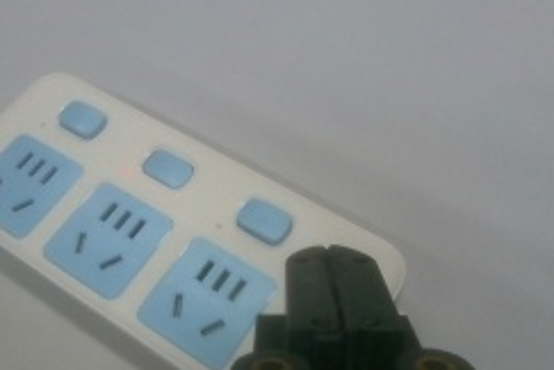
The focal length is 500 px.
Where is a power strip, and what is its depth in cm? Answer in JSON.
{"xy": [135, 215], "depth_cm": 17.2}
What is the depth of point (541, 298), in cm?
18.5
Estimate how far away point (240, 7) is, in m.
0.250
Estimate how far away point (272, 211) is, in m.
0.169
